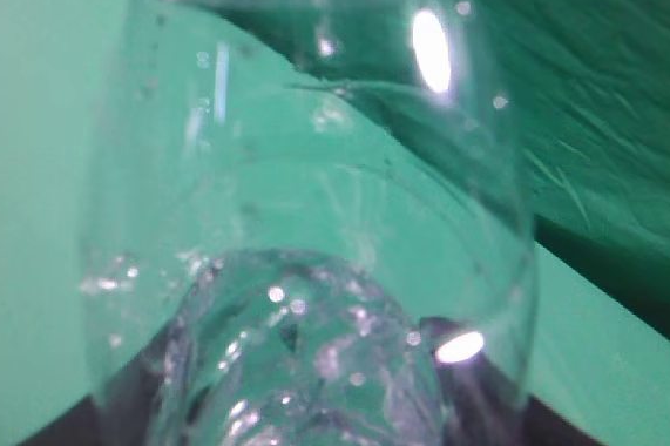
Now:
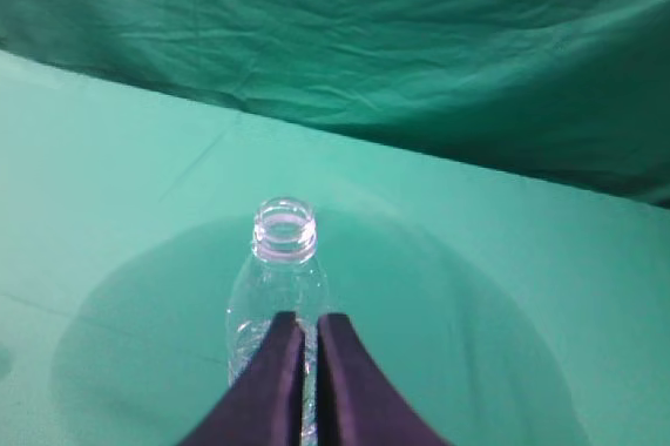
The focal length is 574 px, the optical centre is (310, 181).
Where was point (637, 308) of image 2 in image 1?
out of view
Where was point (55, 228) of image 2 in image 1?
[70, 271]
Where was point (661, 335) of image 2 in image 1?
out of view
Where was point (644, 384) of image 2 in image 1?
out of view
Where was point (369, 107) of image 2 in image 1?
[575, 206]
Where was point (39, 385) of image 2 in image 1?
out of view
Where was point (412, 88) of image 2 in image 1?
[660, 216]
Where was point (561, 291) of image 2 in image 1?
out of view
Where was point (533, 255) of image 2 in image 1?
out of view
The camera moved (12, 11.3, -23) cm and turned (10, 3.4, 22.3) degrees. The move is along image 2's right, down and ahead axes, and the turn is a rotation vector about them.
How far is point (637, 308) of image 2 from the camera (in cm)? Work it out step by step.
Same point in image 1: out of view, so can't triangulate
Estimated depth ≈ 48.5 cm
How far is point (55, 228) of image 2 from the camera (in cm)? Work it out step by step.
Same point in image 1: (70, 271)
Lens distortion: small
With the camera's turn undone = (70, 271) rotated by (-10, -3.4, -22.3) degrees = (92, 480)
Disparity in y = 480 - 228 = 252 px
Pixels from centre = 480 - 181 = 299 px
Depth = (focal length · move down - pixels from centre · move ahead) / disparity = (574 · 11.3 - 299 · (-23)) / 252 = (6486.2 - (-6877)) / 252 = 13363.2 / 252 = 53.0 cm
